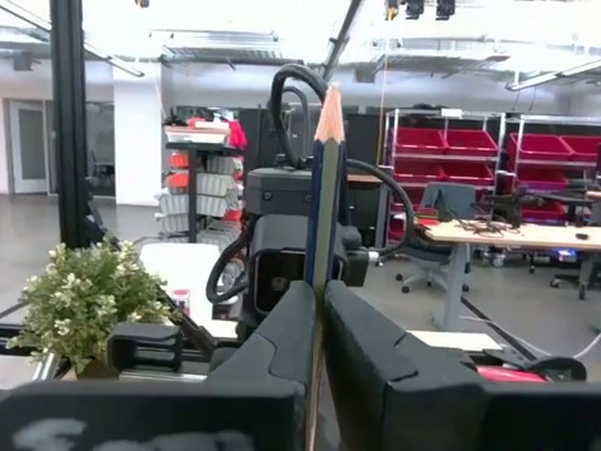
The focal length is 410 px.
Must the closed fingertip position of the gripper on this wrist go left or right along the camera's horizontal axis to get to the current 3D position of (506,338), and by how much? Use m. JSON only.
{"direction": "right", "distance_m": 1.390}

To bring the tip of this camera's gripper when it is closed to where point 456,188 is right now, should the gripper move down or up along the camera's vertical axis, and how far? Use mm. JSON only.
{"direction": "up", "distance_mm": 329}

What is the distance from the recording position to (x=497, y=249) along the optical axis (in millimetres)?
4741

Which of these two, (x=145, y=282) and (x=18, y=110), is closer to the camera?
(x=145, y=282)

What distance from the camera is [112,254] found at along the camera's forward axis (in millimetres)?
504

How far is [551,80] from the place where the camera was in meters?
4.88

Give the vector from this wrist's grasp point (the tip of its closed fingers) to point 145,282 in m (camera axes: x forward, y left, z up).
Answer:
(0.396, 0.202, -0.054)

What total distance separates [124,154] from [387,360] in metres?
5.68

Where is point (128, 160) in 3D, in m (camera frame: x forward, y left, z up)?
(5.178, 2.267, 0.847)

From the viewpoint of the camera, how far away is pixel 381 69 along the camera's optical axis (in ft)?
16.11

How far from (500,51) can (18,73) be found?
18.538ft

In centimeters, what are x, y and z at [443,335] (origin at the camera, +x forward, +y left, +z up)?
(81.0, -28.0, -21.5)

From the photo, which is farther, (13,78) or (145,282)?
(13,78)

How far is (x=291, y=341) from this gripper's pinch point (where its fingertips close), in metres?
0.04

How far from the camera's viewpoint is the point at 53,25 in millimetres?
536

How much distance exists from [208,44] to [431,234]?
3.74 metres

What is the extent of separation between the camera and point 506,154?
4326 mm

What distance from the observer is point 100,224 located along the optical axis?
60.6 cm

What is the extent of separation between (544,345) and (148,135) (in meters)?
4.75

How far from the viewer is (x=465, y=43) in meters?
4.59

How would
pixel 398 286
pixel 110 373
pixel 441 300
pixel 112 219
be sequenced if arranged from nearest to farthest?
pixel 110 373, pixel 441 300, pixel 398 286, pixel 112 219

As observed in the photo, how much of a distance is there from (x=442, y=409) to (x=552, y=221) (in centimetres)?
437.8

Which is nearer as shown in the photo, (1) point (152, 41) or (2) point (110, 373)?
(2) point (110, 373)

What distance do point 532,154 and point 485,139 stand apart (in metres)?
0.47

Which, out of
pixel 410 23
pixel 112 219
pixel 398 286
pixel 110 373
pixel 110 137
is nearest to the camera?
pixel 110 373

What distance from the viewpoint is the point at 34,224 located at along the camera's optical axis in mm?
4440

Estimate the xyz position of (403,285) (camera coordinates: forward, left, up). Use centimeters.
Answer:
(370.2, -92.1, -53.6)
